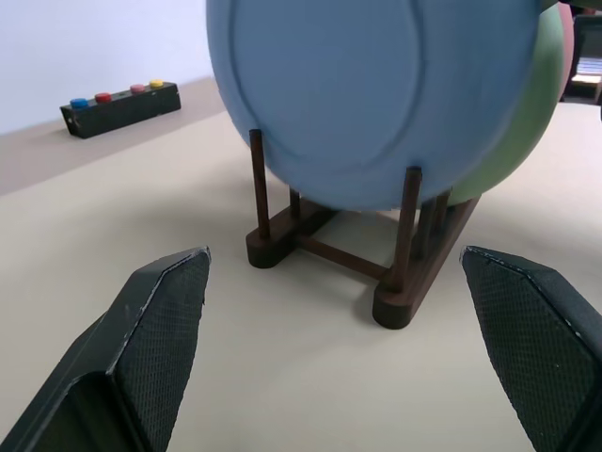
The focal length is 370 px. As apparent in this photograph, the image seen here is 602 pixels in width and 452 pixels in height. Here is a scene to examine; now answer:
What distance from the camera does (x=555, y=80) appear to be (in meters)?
0.212

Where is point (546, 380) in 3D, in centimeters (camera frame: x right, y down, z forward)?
(4.5, 2.8, 6.8)

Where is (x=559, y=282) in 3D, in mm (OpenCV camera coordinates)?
(51, 11, 72)

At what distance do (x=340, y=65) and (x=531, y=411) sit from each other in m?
0.160

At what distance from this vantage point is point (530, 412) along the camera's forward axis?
0.073 metres

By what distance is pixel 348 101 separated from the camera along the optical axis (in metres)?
0.188

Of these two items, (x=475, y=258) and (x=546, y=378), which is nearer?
(x=546, y=378)

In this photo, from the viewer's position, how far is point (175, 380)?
7.7 cm

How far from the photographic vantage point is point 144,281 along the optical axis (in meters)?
0.073

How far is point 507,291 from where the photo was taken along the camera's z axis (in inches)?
3.17

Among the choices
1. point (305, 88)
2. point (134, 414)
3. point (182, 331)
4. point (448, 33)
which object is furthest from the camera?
point (305, 88)

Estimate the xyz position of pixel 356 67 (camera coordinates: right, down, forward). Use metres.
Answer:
(0.027, -0.076, 0.176)

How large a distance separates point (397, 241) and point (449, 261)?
9.4cm

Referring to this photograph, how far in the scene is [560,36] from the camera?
0.202 meters

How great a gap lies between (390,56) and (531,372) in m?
0.139

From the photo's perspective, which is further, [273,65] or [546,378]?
[273,65]

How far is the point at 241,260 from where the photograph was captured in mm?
286

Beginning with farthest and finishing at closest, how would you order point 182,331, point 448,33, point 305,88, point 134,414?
1. point 305,88
2. point 448,33
3. point 182,331
4. point 134,414

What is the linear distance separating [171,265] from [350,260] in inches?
7.53

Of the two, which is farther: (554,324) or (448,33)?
(448,33)

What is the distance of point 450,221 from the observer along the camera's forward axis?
28.8cm

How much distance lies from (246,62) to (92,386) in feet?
0.647
